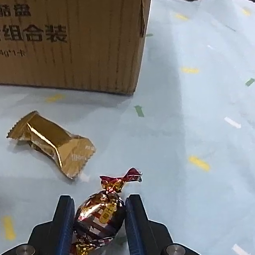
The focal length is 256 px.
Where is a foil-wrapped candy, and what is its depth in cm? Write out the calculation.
Position in the image: (102, 213)
Opposite edges: (77, 208), (116, 233)
Size in pixels = √((116 − 77)² + (233 − 208)²) = 46 px
Actual size ≈ 2.2 cm
Depth = focal length × actual size / size in pixels = 256 × 2.2 / 46 = 12.2 cm
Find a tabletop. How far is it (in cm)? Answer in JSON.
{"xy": [241, 97], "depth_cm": 19.2}
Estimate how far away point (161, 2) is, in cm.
28.8
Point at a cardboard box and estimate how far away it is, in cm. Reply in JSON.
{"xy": [13, 14], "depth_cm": 13.9}
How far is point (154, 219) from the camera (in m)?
0.137
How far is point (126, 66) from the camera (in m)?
0.166
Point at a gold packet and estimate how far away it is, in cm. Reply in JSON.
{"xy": [54, 145], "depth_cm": 15.2}
